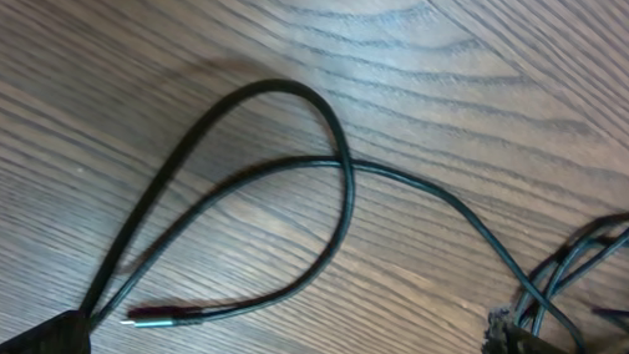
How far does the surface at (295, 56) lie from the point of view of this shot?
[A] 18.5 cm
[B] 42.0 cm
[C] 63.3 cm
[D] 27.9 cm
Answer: [A]
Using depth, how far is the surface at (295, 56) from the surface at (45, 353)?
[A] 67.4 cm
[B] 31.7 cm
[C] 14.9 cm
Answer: [C]
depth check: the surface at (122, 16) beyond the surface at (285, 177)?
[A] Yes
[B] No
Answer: [B]
